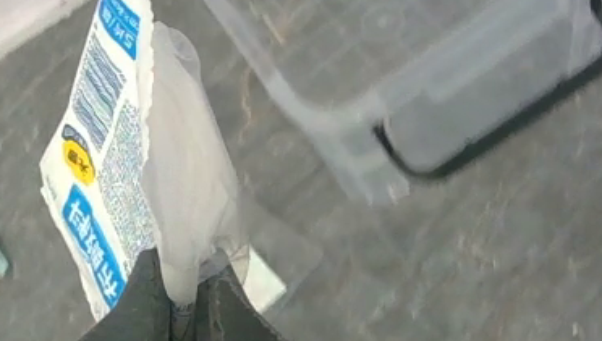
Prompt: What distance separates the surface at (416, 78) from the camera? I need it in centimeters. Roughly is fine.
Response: 29cm

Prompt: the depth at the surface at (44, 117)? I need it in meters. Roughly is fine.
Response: 0.49m

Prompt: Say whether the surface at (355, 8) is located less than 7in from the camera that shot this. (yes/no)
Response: No

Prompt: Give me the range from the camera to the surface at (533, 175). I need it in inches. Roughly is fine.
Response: 15in

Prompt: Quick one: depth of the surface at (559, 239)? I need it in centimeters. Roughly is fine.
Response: 37cm

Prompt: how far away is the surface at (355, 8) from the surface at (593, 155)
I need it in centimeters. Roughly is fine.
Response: 16cm

